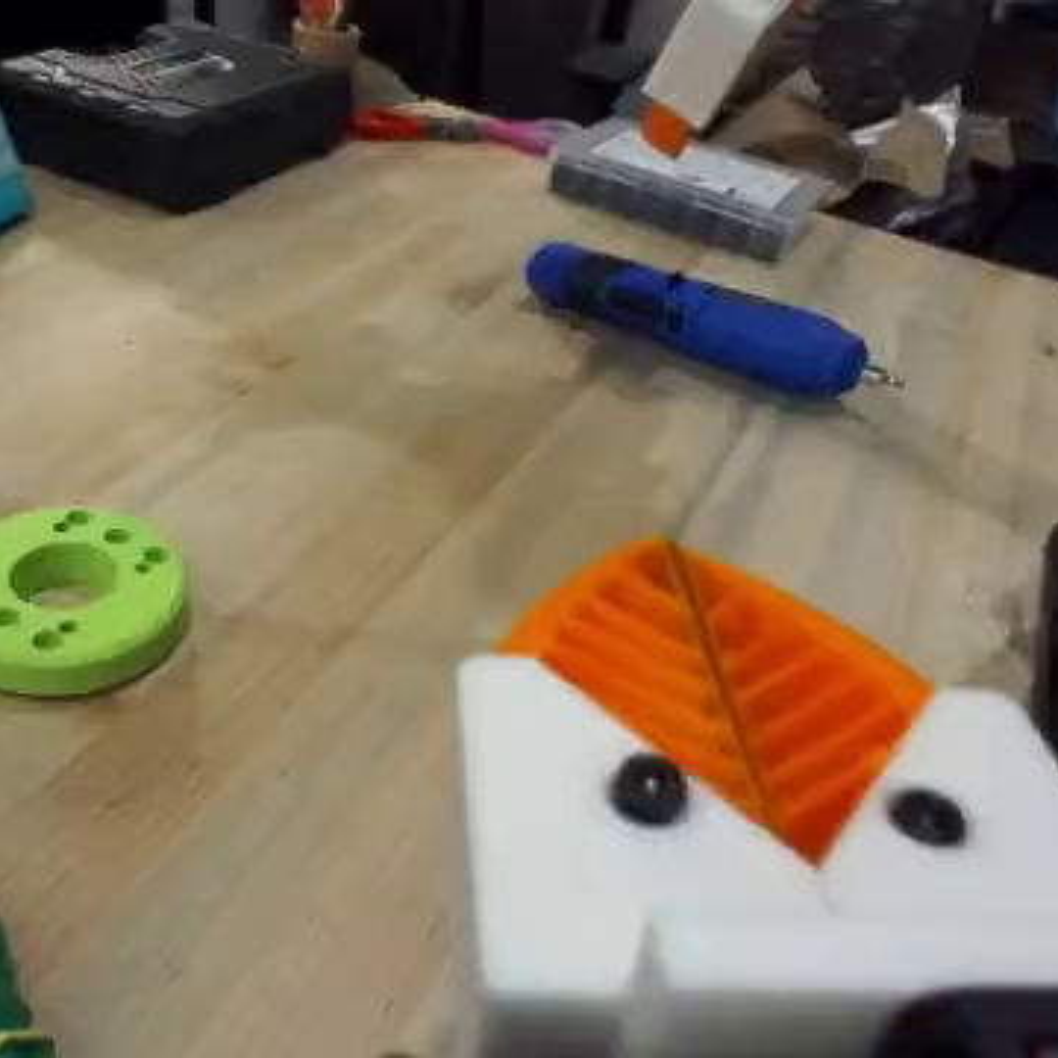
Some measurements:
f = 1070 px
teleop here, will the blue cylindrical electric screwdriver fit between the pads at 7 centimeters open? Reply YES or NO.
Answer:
YES
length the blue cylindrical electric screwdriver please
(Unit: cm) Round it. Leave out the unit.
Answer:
23
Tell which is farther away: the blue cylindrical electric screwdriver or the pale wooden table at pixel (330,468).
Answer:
blue cylindrical electric screwdriver
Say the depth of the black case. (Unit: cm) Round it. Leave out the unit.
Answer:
69
